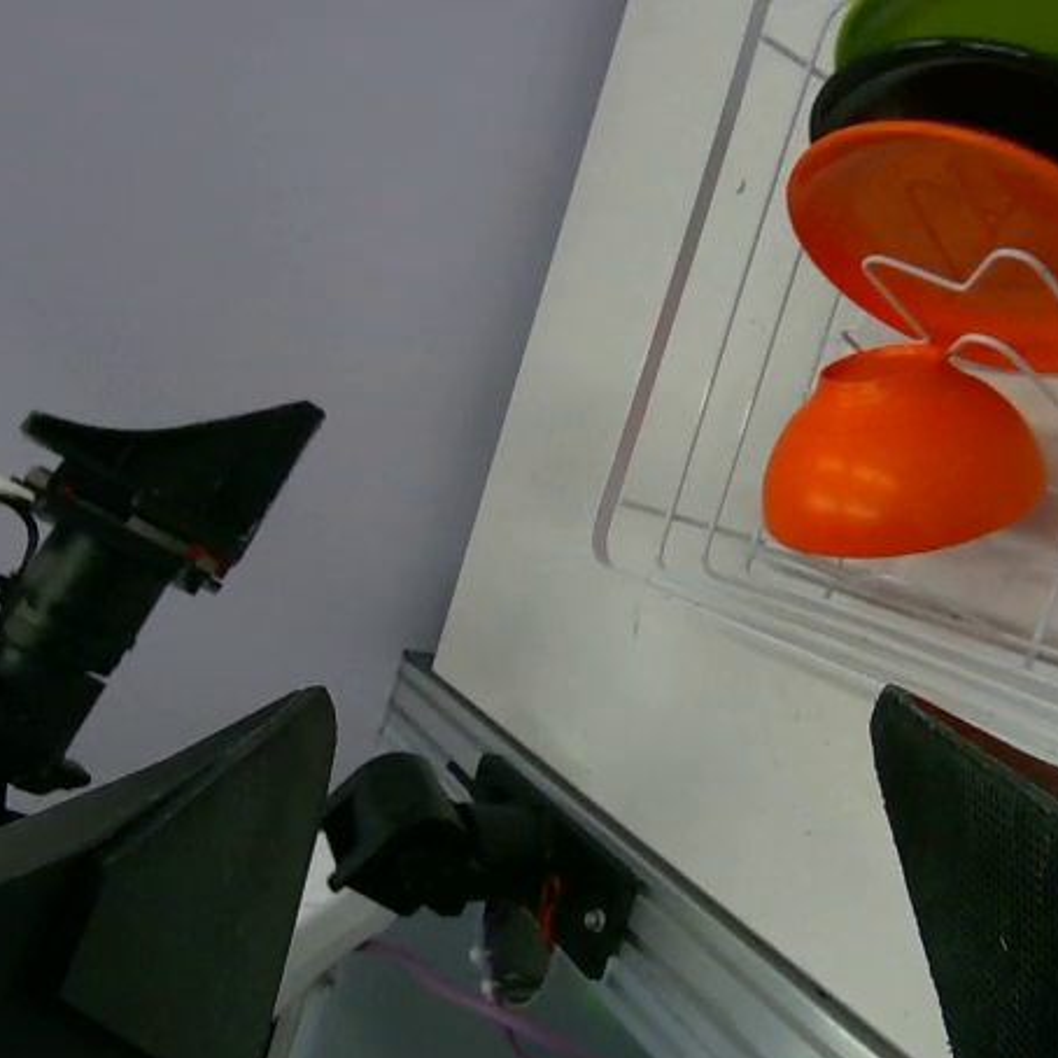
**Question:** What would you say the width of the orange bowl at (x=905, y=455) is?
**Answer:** 9.9 cm wide.

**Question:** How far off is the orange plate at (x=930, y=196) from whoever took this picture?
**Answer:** The depth is 34.2 cm.

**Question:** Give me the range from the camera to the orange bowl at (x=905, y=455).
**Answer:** 33.1 cm or so.

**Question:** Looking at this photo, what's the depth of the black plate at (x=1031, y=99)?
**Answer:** I'd estimate 29.9 cm.

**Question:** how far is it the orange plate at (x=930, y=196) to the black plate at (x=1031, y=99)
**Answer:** roughly 4.9 cm

